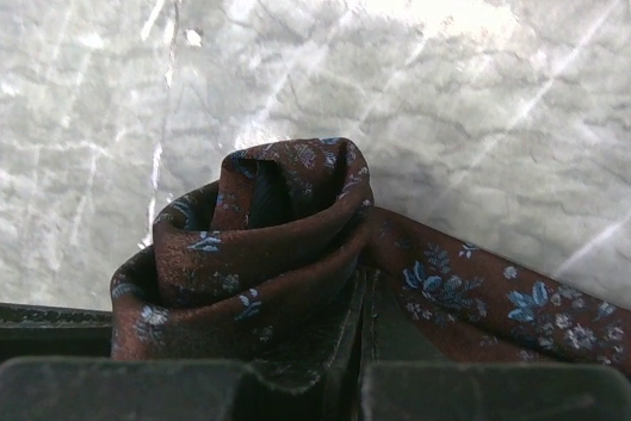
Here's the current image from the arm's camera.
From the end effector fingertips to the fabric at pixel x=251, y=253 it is 6 cm.
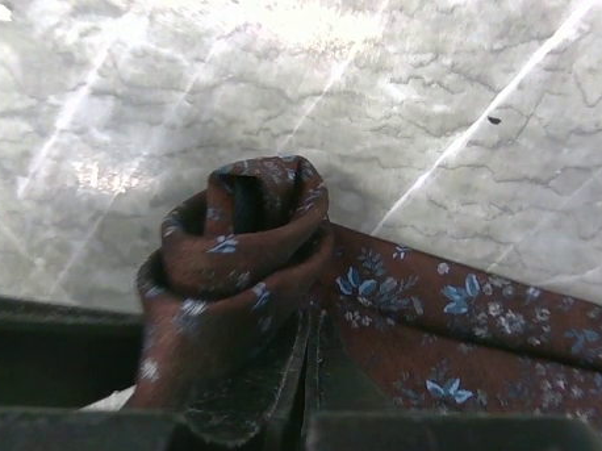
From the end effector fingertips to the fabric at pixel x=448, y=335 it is 4 cm.
